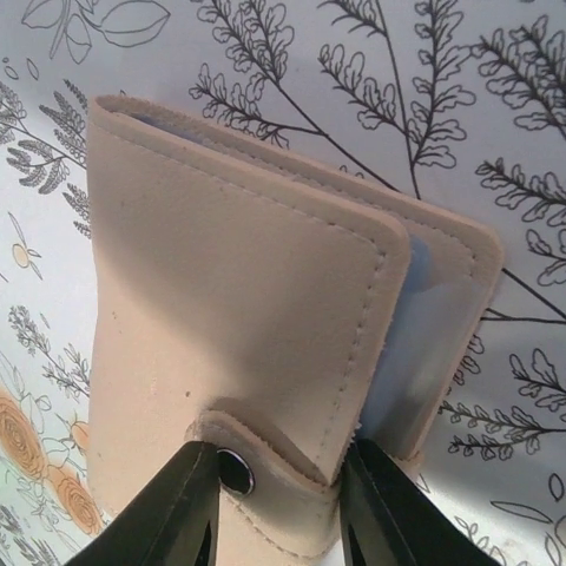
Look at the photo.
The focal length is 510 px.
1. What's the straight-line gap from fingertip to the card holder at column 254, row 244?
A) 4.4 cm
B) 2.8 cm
A) 4.4 cm
